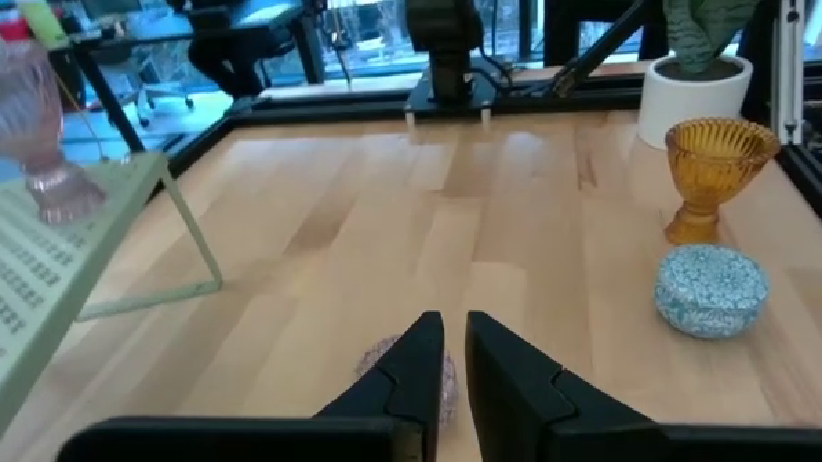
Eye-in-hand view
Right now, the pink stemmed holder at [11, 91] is 0.28 meters from the gripper tips.
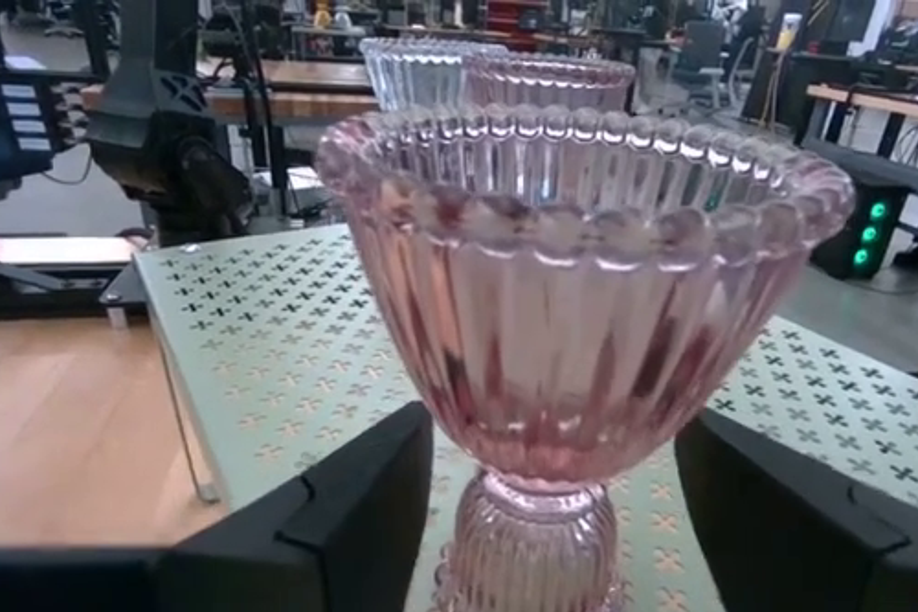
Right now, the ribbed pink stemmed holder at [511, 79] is 0.15 meters from the gripper tips.
